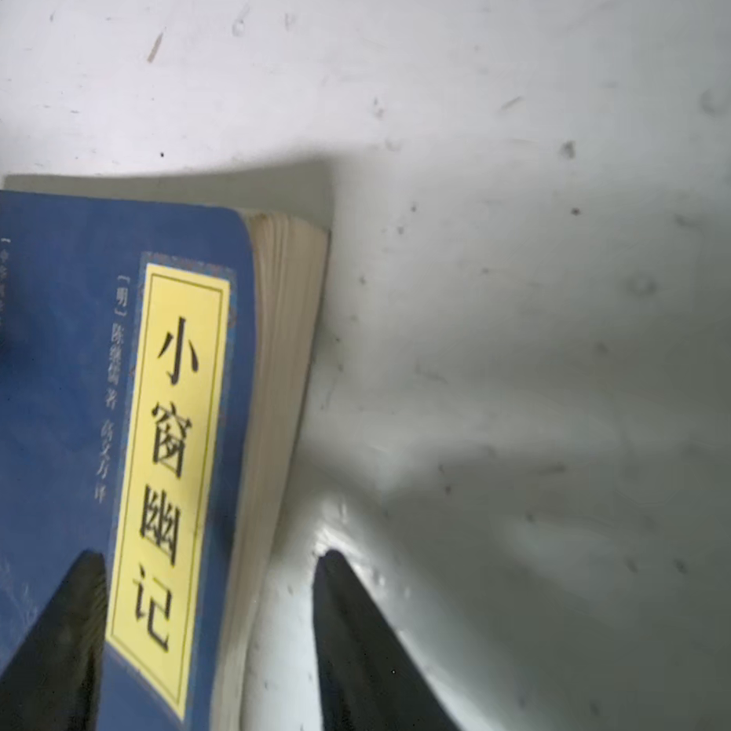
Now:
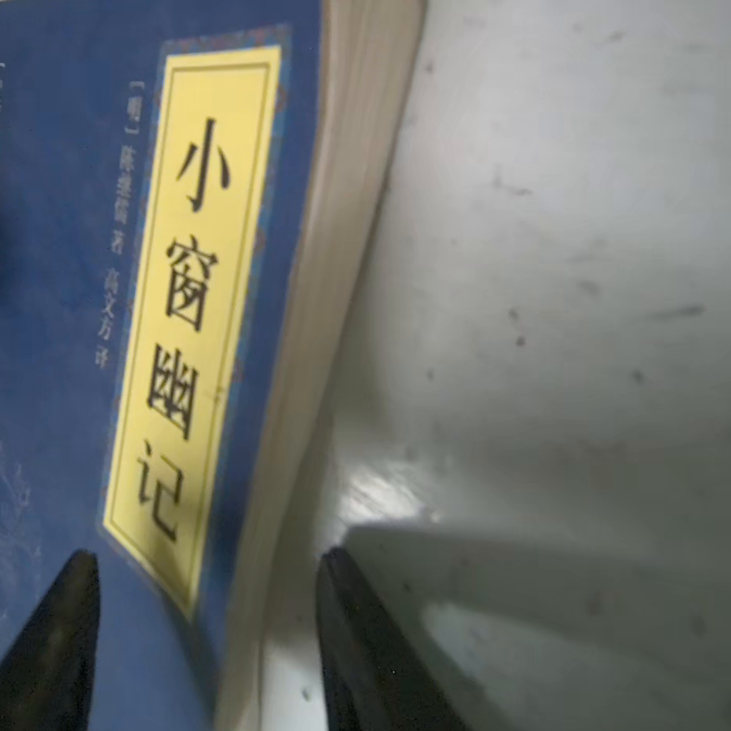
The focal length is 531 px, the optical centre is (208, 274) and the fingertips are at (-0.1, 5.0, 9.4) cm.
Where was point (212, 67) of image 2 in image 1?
[181, 281]
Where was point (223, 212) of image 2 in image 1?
[194, 389]
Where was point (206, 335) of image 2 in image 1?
[185, 482]
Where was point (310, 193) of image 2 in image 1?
[255, 387]
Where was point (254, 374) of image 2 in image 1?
[222, 517]
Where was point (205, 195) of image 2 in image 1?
[180, 374]
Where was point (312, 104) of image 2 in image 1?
[252, 327]
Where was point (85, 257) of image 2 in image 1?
[84, 408]
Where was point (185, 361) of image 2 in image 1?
[170, 501]
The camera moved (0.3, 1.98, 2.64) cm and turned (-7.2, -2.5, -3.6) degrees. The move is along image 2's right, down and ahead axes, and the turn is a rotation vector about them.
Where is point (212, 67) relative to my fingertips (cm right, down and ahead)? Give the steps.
Same point in image 1: (181, 281)
Lens distortion: small, but non-square pixels can throw off triangulation
Depth ≈ 9.4 cm
Right of the camera ≈ 0.1 cm
Down from the camera ≈ -3.4 cm
From the fingertips = (right, down, depth) − fingertips = (0.1, -3.4, 9.4) − (-0.1, 5.0, 9.4) = (0.2, -8.4, 0.0) cm
If I closed now, would that point be between the fingertips? no
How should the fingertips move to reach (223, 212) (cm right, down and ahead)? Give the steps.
Same point in image 1: (194, 389)
Lens distortion: small, but non-square pixels can throw off triangulation
Depth ≈ 9.2 cm
Right of the camera = (x − centre x) × depth / focal length = (223 − 208) × 9.2 / 531 = 0.3 cm
Down from the camera = (y − centre y) × depth / focal length = (212 − 274) × 9.2 / 531 = -1.1 cm
From the fingertips = (right, down, depth) − fingertips = (0.3, -1.1, 9.2) − (-0.1, 5.0, 9.4) = (0.4, -6.1, -0.2) cm
If I closed now, would that point be between the fingertips? no
